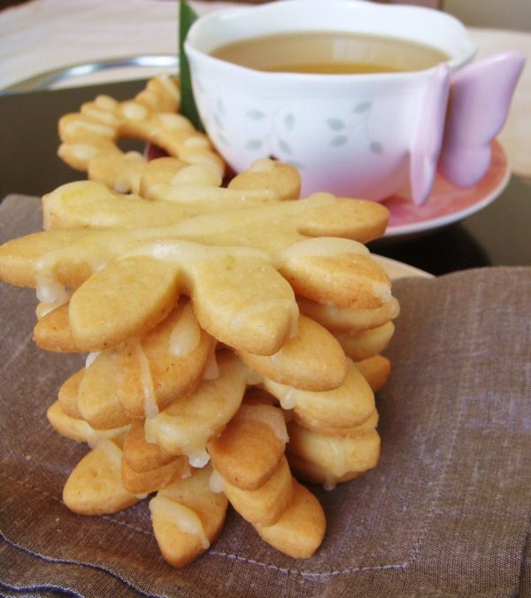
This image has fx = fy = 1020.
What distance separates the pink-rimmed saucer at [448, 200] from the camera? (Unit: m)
0.355 m
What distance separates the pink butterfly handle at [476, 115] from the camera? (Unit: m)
0.326 m
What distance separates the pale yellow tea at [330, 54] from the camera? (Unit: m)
0.366 m
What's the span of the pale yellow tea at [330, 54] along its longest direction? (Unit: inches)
3.3 in
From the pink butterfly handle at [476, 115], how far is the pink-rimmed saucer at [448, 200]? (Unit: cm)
3.8 cm
